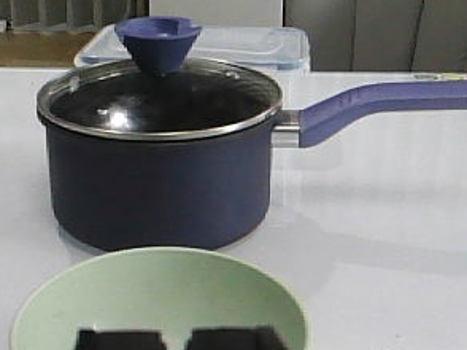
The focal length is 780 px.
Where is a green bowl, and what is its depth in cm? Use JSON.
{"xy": [172, 290], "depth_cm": 42.4}
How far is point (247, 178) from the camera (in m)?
0.526
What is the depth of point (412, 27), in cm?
161.8
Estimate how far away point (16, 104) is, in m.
0.808
